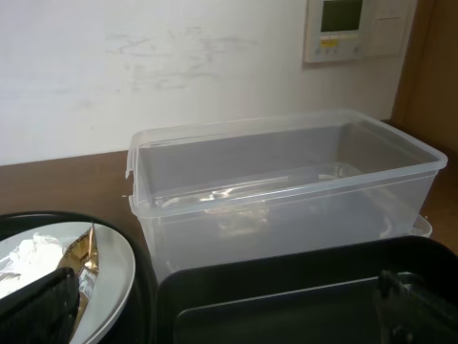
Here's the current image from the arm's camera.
To move the plate at (x=113, y=277) onto the spot where the napkin at (x=27, y=258) is, which way and how far in camera left/right, up/down and forward/back?
A: left: 109 millimeters / up: 9 millimeters / forward: 35 millimeters
B: right: 109 millimeters / up: 9 millimeters / forward: 35 millimeters
=> A: left: 109 millimeters / up: 9 millimeters / forward: 35 millimeters
What should the robot do to move the tub at (x=284, y=191) to where the plate at (x=113, y=277) is? Give the distances along the camera's left/right, up/down and forward/back.
A: right: 165 millimeters / down: 88 millimeters / forward: 30 millimeters
B: right: 165 millimeters / up: 88 millimeters / forward: 30 millimeters
C: left: 165 millimeters / down: 88 millimeters / forward: 30 millimeters
D: left: 165 millimeters / up: 88 millimeters / forward: 30 millimeters
=> C: left: 165 millimeters / down: 88 millimeters / forward: 30 millimeters
